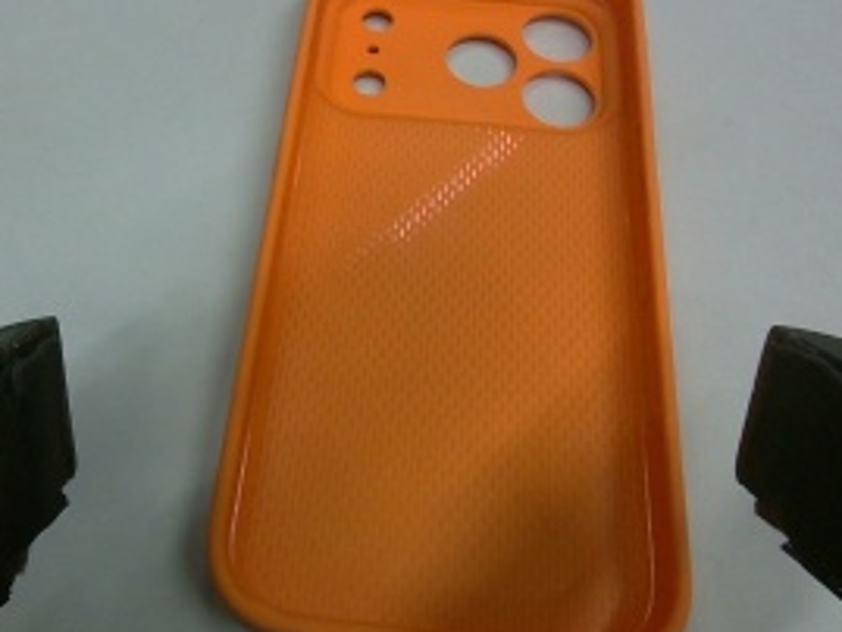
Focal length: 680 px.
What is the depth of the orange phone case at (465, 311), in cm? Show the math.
Physical size ≈ 7.8 cm
Edge pixels: (248, 311), (668, 311)
Size in pixels = 668 - 248 = 420 px
Depth = focal length * physical size / size in pixels = 680 * 7.8 / 420 = 12.6 cm
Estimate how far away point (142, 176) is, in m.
0.147
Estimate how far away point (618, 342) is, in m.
0.130
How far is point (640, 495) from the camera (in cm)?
11.8
